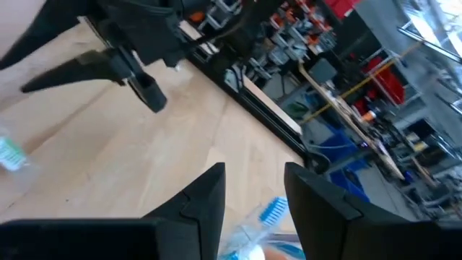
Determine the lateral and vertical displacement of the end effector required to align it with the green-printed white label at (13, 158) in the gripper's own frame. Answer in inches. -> Move 8.0 in left and 1.5 in down.
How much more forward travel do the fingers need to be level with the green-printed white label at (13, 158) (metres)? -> 0.086 m.
